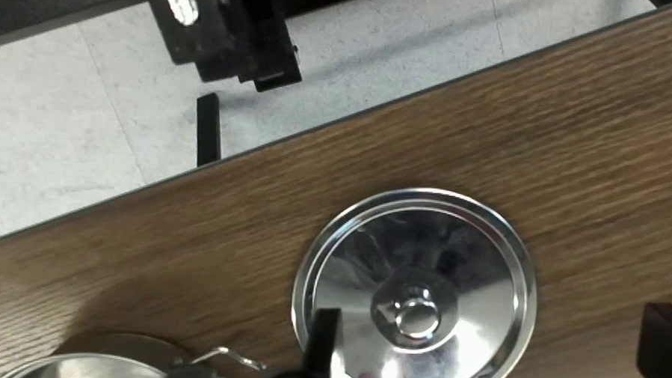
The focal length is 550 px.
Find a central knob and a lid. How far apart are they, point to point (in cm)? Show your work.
Central knob: at (416, 311), depth: about 22.2 cm
Lid: at (416, 263), depth: about 21.6 cm
Difference in the image plane: about 2.0 cm
Depth difference = 22.2 - 21.6 = 0.6 cm
Straight-line distance = sqrt(difference in the image plane^2 + depth difference^2) = sqrt(2.0^2 + 0.6^2) = 2.1 cm
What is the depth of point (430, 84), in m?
0.881
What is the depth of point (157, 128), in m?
0.878
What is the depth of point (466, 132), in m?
0.203
